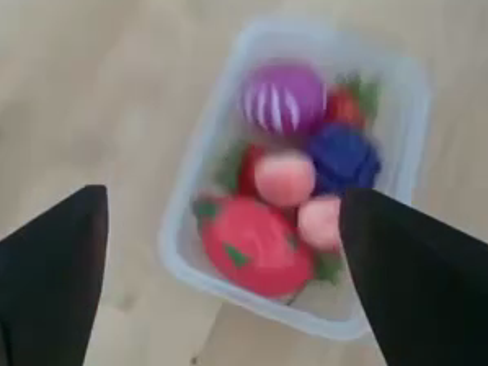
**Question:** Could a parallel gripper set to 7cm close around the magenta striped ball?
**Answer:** Yes

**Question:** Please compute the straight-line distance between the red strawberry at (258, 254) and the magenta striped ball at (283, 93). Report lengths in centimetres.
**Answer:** 9.2cm

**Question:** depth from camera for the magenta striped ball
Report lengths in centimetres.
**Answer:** 30.5cm

